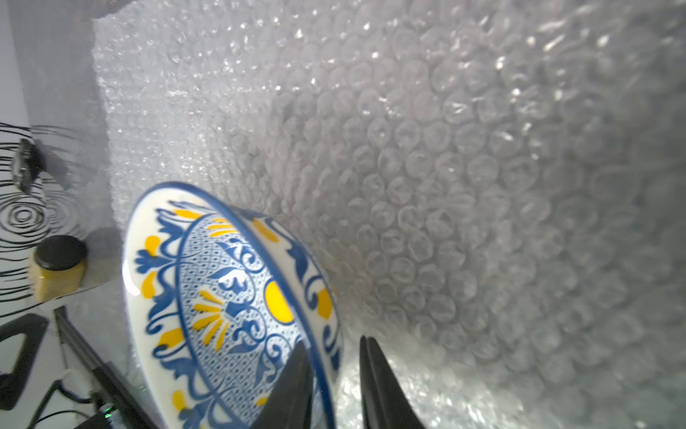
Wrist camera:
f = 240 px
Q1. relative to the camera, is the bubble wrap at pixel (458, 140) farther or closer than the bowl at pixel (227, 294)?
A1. closer

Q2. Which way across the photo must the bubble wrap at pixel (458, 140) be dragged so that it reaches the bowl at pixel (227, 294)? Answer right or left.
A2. left

